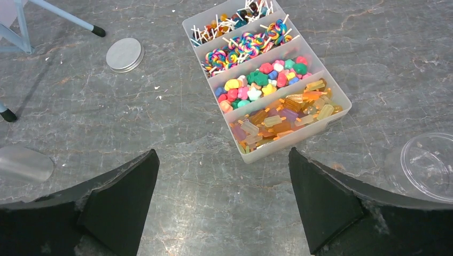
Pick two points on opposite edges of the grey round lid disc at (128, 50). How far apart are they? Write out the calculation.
Actual span ≈ 8.0 cm
Endpoints: (110, 67), (139, 42)
Apparent span = √((139 - 110)² + (67 - 42)²) = 38 px
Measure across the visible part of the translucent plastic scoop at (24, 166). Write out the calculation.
Actual span ≈ 6.1 cm
Endpoints: (22, 181), (28, 149)
Apparent span = √((28 - 22)² + (181 - 149)²) = 33 px
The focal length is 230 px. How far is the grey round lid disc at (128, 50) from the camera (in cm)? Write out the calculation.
Depth = focal length × actual span / apparent span = 230 × 8.0 / 38 = 48.4 cm
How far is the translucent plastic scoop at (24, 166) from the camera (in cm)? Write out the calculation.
Depth = focal length × actual span / apparent span = 230 × 6.1 / 33 = 42.5 cm
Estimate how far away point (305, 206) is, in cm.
11.8
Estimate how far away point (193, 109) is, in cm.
42.6
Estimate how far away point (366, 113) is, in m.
0.37
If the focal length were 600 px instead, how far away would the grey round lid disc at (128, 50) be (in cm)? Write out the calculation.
Depth = focal length × actual span / apparent span = 600 × 8.0 / 38 = 126.3 cm
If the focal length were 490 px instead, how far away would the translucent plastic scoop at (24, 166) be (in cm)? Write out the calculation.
Depth = focal length × actual span / apparent span = 490 × 6.1 / 33 = 90.6 cm
